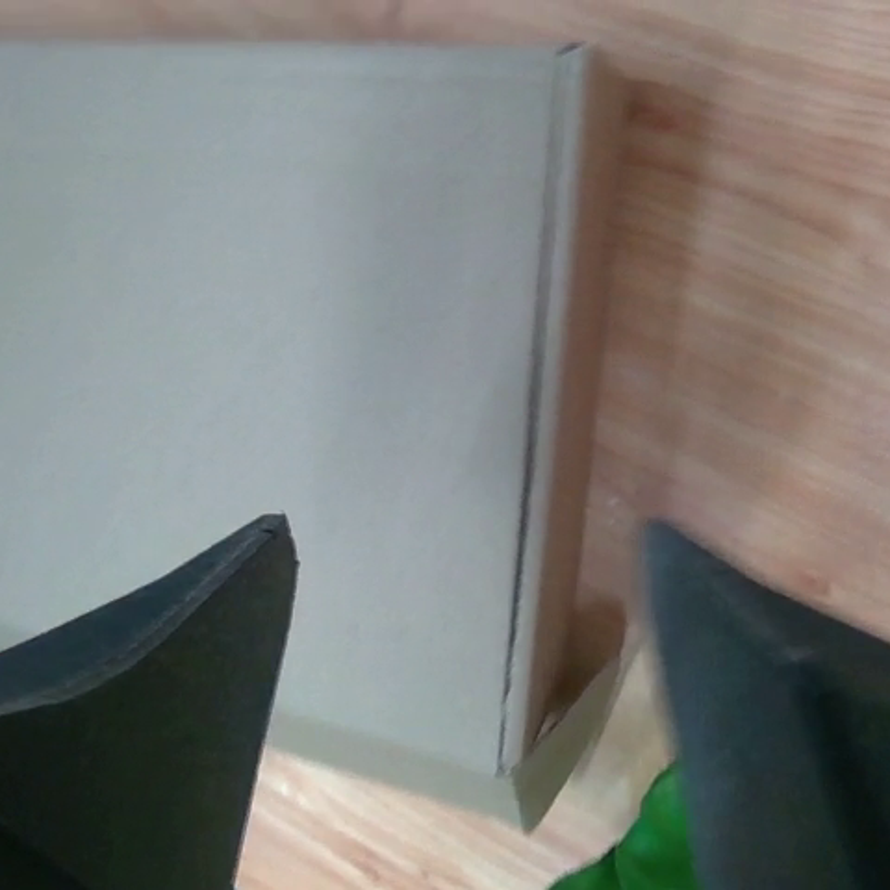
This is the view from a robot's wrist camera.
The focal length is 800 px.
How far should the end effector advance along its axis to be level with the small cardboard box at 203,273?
0.084 m
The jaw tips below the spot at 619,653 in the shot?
no
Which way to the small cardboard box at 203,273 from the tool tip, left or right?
left
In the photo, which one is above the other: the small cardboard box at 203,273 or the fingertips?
the small cardboard box at 203,273
